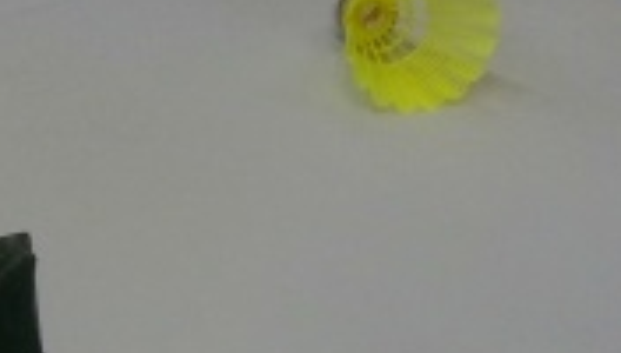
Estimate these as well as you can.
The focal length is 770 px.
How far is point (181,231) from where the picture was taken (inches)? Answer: Looks like 9.4 inches.
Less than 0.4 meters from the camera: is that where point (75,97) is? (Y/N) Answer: Y
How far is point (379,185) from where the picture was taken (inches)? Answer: Its depth is about 10.3 inches.
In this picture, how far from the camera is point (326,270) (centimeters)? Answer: Somewhere near 22.5 centimeters.
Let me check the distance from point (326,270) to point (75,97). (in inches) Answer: Straight line: 5.5 inches.
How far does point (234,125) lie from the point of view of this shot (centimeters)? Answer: Looks like 29.2 centimeters.
